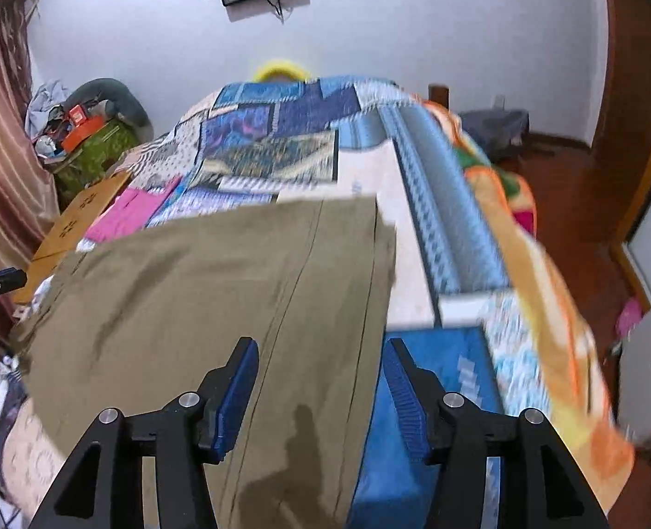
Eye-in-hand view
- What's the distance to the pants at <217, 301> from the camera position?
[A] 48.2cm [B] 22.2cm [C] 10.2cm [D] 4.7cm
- B
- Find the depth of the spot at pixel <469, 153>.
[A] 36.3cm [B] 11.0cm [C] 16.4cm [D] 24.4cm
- A
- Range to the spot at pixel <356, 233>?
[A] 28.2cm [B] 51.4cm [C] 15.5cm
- A
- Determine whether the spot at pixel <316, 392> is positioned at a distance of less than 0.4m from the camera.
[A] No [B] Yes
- B
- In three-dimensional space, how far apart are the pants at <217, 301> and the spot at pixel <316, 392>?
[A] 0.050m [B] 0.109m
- B
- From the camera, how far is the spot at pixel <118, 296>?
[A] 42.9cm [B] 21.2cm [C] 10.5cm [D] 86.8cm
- B
